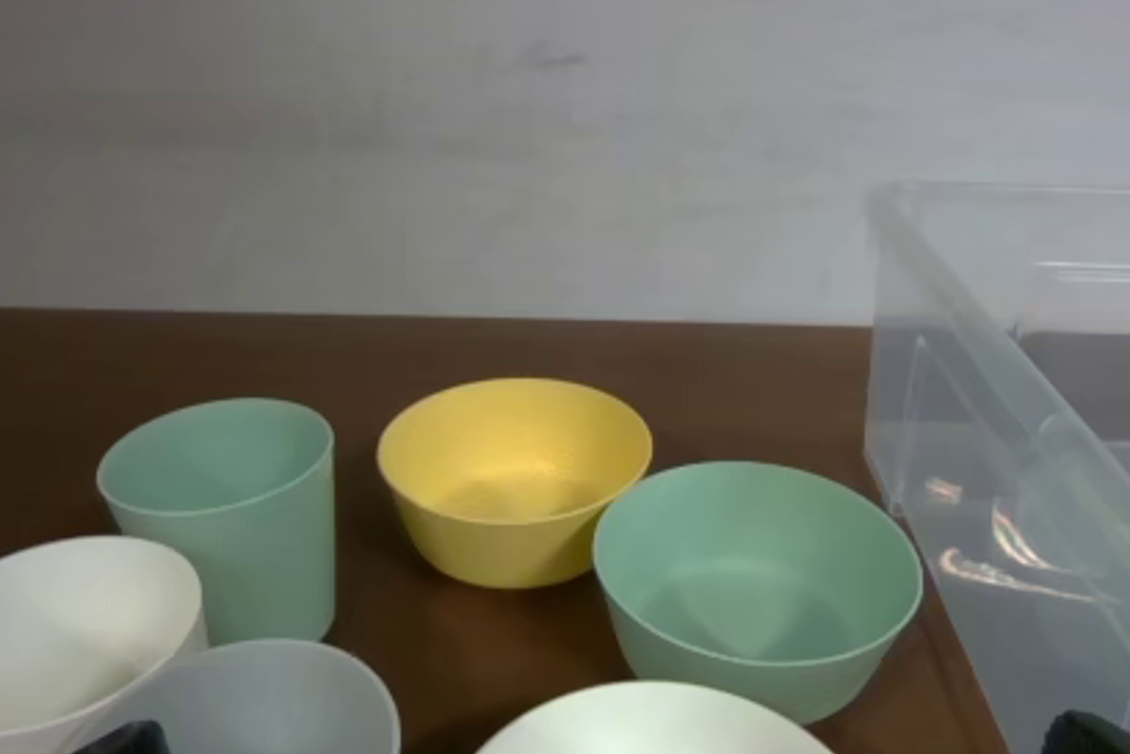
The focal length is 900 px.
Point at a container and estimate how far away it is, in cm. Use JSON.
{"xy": [761, 573], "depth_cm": 38.8}
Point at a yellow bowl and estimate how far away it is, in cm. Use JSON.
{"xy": [515, 451], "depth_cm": 44.7}
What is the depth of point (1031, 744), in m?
0.29
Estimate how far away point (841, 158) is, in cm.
56.9
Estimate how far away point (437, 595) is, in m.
0.38
